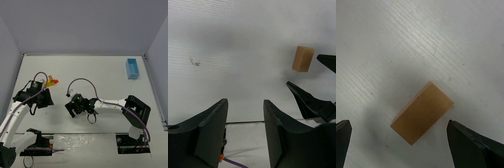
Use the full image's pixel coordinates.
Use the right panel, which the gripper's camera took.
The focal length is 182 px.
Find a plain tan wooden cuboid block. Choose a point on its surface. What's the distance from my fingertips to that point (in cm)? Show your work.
Where the fingertips would meet: pixel (397, 124), depth ~ 14.9 cm
Plain tan wooden cuboid block: pixel (423, 111), depth ~ 15.4 cm
Ahead = object depth - fingertip depth = 15.4 - 14.9 = 0.5 cm
Right of the fingertips ~ 2.2 cm
Down from the fingertips ~ -1.0 cm
Straight-line distance = sqrt(ahead**2 + right**2 + down**2) = sqrt(0.5**2 + 2.2**2 + (-1.0)**2) = 2.5 cm
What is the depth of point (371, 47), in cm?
17.5
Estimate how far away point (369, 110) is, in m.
0.184
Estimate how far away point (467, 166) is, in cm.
10.3
